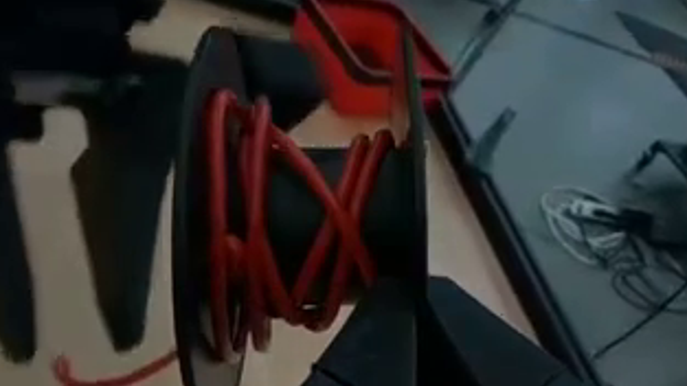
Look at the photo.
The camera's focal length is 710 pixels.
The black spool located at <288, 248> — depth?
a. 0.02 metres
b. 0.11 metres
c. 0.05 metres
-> b.
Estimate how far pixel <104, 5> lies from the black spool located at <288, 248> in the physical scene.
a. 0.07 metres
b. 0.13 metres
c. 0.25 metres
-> b.
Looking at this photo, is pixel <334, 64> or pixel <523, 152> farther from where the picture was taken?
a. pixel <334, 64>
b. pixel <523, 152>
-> b.
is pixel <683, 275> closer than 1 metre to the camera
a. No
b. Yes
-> a.
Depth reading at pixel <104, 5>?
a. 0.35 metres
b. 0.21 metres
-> b.
